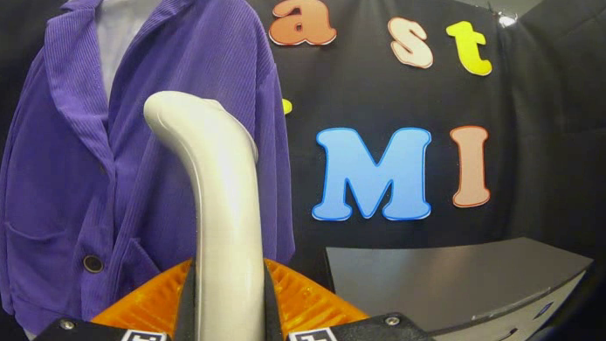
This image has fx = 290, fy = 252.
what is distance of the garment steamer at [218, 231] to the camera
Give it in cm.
Estimated at 12.0 centimetres.
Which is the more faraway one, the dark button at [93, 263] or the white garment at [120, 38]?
The white garment is deeper.
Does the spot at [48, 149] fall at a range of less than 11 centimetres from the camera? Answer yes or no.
No
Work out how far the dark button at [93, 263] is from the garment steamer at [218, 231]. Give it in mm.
Around 199 millimetres.
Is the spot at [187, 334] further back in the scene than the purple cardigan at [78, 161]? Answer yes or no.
No
